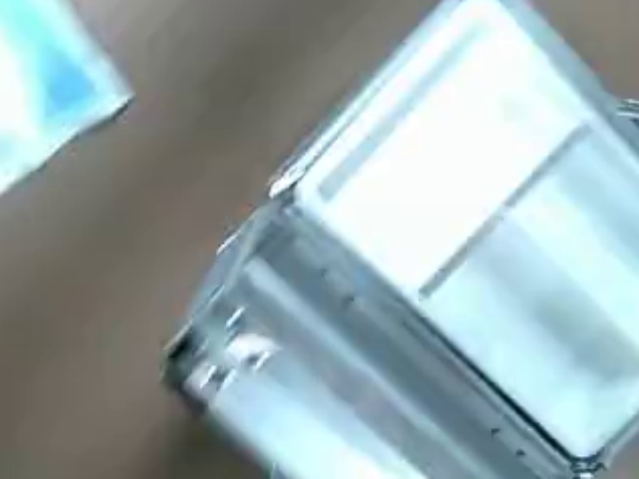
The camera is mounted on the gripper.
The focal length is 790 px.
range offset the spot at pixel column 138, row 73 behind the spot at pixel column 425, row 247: 12.9cm
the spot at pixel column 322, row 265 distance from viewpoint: 37.4cm
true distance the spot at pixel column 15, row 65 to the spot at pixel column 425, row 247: 28.7cm
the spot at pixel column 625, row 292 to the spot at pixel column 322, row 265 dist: 15.2cm
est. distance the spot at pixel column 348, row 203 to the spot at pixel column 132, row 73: 20.8cm
